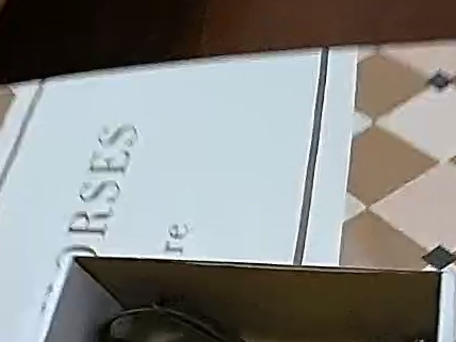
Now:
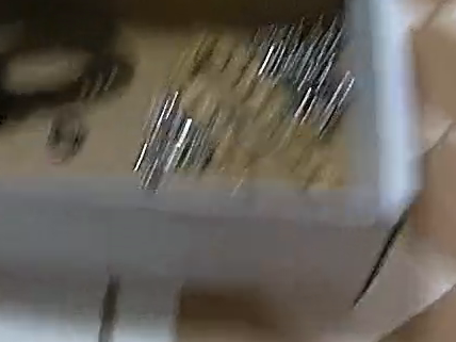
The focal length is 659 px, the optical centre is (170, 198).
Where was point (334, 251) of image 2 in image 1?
out of view
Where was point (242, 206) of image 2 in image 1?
out of view
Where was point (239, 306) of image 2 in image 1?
out of view
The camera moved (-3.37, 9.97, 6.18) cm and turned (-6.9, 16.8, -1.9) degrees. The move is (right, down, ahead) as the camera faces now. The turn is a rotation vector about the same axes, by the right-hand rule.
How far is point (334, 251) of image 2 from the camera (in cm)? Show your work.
Match in image 1: out of view, so can't triangulate
Depth ≈ 17.3 cm
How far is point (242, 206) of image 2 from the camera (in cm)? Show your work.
Match in image 1: out of view, so can't triangulate
Depth ≈ 15.5 cm
